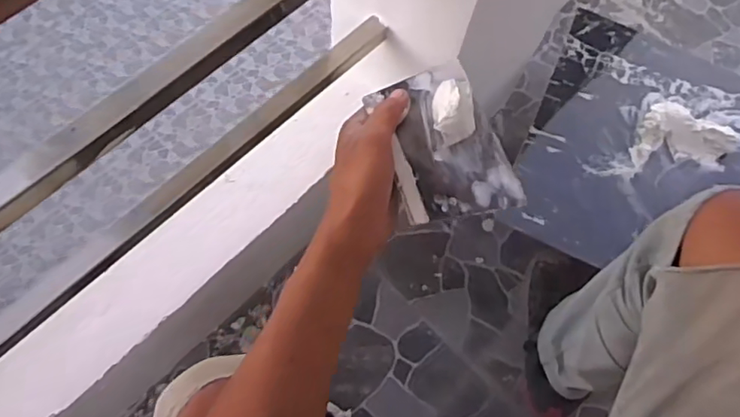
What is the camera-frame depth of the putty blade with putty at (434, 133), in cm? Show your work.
Opposite edges: (419, 73), (474, 213)
Actual size across the view ≈ 12.4 cm
Size in the image = √((474 - 419)² + (213 - 73)²) = 150 px
Focal length ≈ 580 px
Distance from the camera = focal length · actual size / size in the image = 580 · 12.4 / 150 = 47.9 cm
